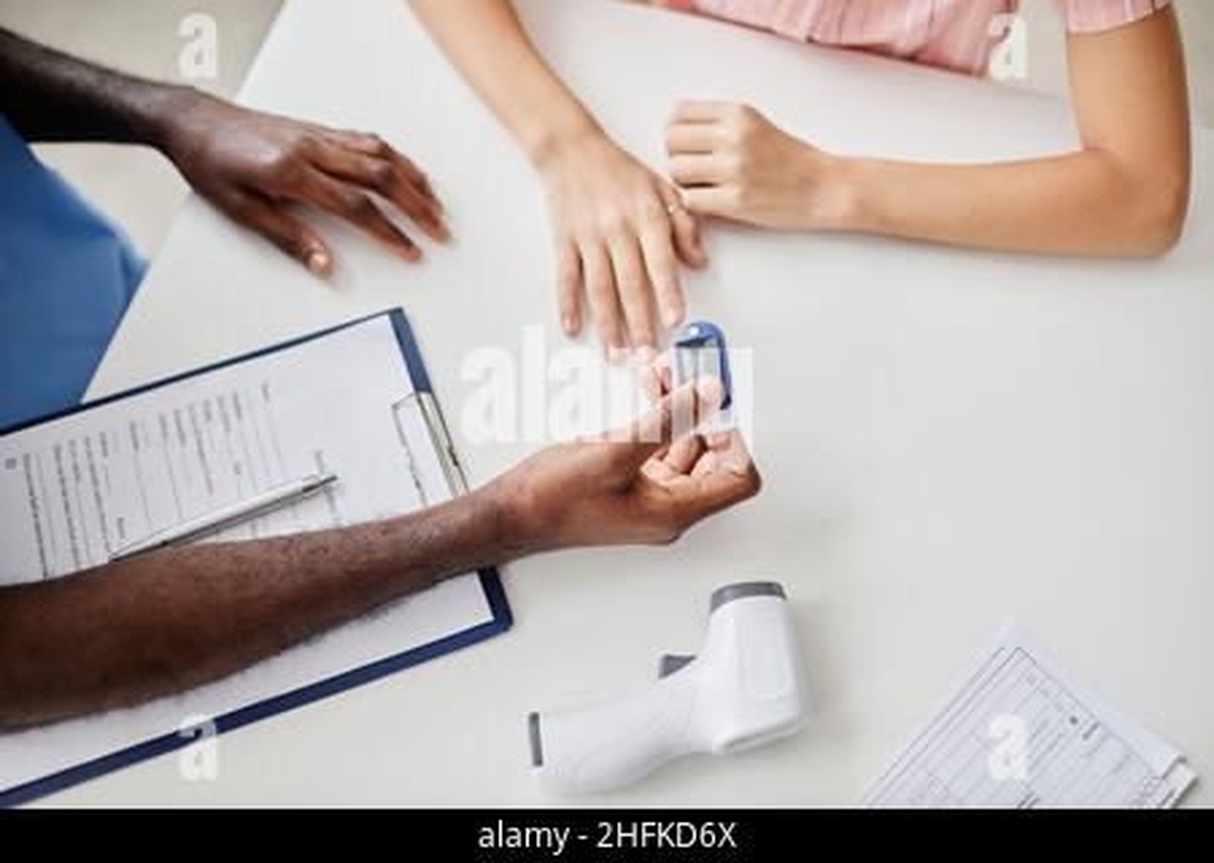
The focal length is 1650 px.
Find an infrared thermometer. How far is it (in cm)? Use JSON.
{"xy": [686, 702], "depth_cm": 96.3}
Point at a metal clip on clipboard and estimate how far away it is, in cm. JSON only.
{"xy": [435, 440], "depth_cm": 104.8}
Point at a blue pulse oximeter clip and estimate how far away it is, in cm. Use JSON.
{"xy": [702, 357], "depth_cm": 104.1}
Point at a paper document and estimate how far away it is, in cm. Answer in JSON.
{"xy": [1031, 745], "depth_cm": 97.7}
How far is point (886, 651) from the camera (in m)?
1.00
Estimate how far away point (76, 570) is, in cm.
101.6
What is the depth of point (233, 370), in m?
1.07
